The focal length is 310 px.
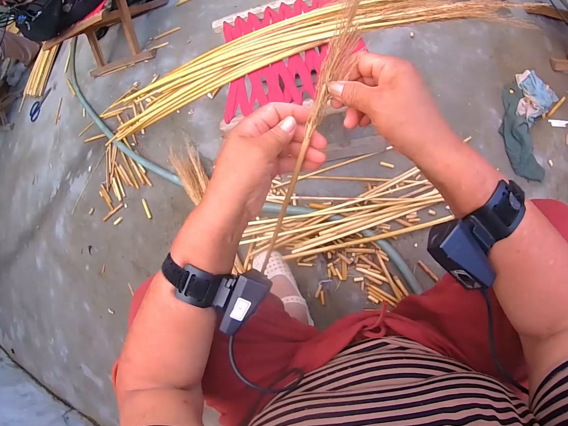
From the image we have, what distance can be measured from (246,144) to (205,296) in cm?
14.6

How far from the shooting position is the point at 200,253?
0.271 metres

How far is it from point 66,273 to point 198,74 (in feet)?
3.127

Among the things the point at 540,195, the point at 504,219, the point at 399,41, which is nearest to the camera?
the point at 504,219

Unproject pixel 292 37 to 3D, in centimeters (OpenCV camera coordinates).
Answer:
(1.6, -29.3, 46.0)

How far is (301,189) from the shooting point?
2.438ft

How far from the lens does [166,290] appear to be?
27.3 centimetres

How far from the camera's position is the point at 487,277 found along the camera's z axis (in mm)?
212

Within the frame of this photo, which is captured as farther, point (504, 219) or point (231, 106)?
point (231, 106)

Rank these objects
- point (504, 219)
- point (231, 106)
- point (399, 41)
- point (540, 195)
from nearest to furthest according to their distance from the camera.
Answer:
point (504, 219) → point (231, 106) → point (540, 195) → point (399, 41)

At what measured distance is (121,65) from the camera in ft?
3.092

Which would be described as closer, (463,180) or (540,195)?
(463,180)

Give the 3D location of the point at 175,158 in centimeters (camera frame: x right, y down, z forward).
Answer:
(-27.8, -13.9, 75.1)

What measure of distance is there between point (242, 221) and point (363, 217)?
466 mm

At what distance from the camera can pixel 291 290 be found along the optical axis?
68.5 centimetres

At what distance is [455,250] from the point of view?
0.209 meters

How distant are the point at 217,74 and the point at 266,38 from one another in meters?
0.110

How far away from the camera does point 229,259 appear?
0.296 meters

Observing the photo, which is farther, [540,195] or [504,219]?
[540,195]

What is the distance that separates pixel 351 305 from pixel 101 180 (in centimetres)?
88.5

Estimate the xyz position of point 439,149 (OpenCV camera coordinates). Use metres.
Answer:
(0.119, -0.048, 0.213)

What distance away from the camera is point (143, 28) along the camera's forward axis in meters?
0.932

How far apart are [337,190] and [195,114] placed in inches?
17.84
